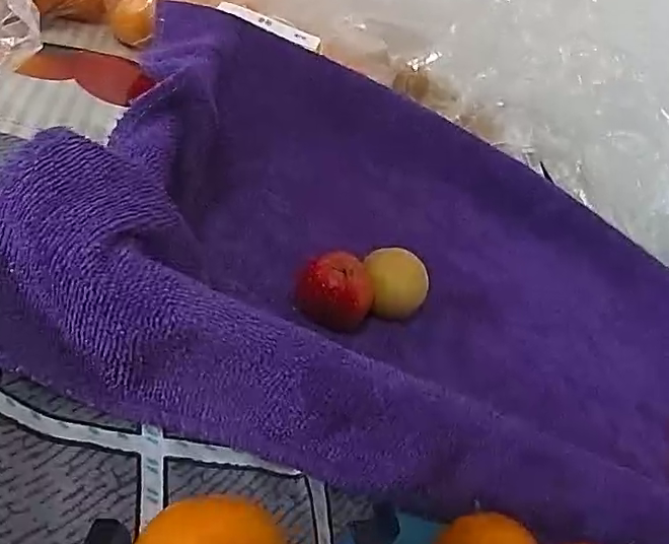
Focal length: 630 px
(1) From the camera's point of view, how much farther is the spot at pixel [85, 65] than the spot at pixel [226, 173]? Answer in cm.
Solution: 3.8
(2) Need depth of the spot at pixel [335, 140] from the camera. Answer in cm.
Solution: 28.8
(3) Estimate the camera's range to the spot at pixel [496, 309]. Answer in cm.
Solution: 25.7
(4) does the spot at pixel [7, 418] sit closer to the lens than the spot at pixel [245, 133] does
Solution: Yes.
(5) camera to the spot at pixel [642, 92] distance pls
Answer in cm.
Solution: 38.9
